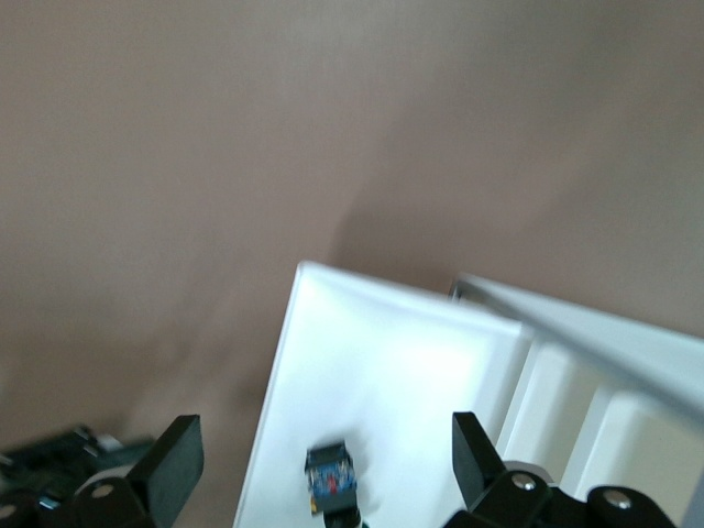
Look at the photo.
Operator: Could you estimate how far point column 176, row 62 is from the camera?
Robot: Roughly 14.0 inches.
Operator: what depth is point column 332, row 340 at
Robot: It's about 13.1 inches away.
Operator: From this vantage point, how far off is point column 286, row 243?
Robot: The camera is 15.5 inches from point column 286, row 243.
